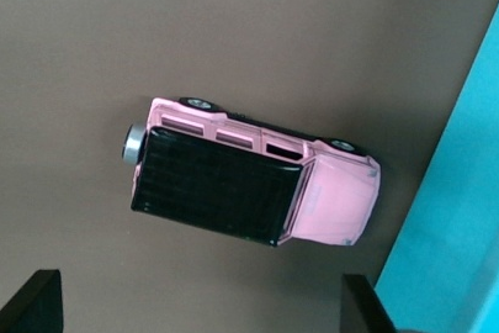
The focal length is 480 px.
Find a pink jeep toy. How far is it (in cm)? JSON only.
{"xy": [216, 169], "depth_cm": 21.7}
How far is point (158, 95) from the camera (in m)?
0.25
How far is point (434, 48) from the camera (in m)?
0.24
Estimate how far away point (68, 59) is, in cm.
24.8
